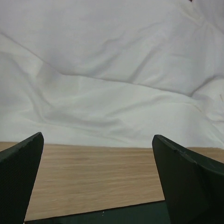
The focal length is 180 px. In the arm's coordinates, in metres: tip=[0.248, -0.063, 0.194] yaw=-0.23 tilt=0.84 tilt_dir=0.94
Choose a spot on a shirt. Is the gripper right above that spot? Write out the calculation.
Shirt: at (103, 80)
Going straight down, the gripper lands at: (57, 111)
Offset right in the picture ≈ 0.085 m
Offset up in the picture ≈ 0.056 m
Picture right, in the arm's axes = (cos(yaw), sin(yaw)) = (cos(-0.23), sin(-0.23)) = (0.974, -0.228)
Picture up, in the arm's axes = (-sin(yaw), cos(yaw)) = (0.228, 0.974)
Move = offset right × picture right + offset up × picture up = 0.085 × (0.974, -0.228) + 0.056 × (0.228, 0.974) = (0.096, 0.035) m
Goal = tip + move = (0.248, -0.063) + (0.096, 0.035) = (0.344, -0.028) m
Distance to move = √(0.096² + 0.035²) = 0.102 m
Lined up (within 0.02 m)? 0.102 ≥ 0.02, so no
